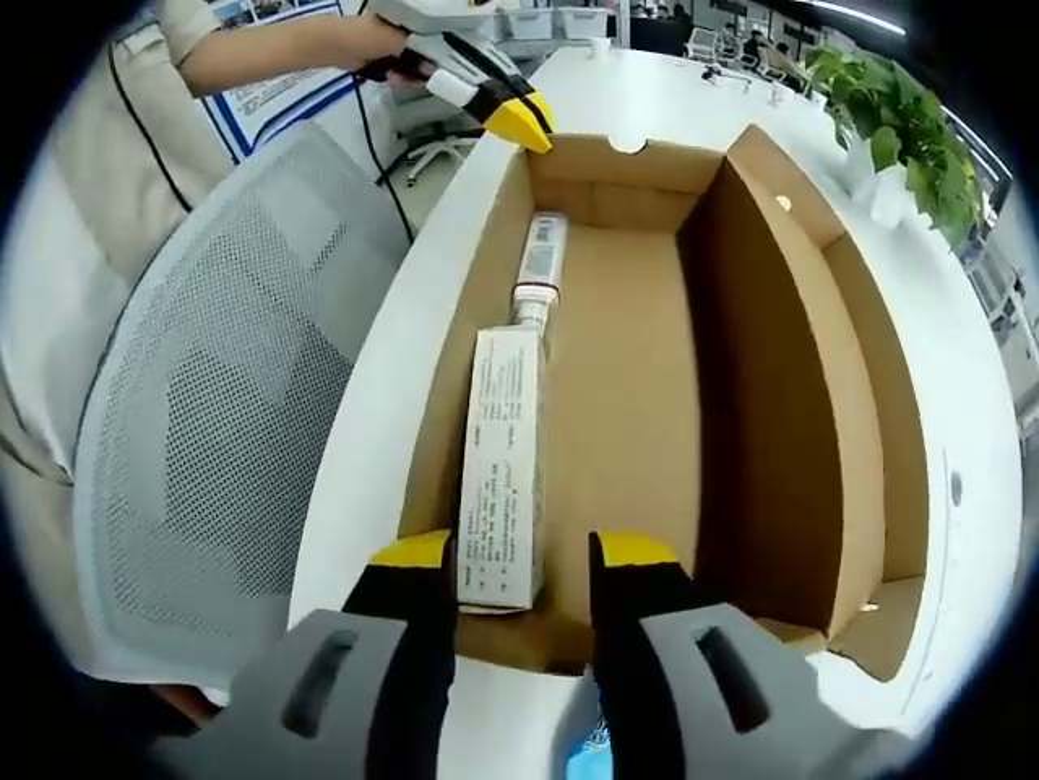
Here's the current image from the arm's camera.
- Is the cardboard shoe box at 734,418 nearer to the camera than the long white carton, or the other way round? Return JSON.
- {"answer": "long white carton"}
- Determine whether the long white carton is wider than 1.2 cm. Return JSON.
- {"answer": true}
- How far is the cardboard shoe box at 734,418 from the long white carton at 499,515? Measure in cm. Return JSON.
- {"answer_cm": 14.1}
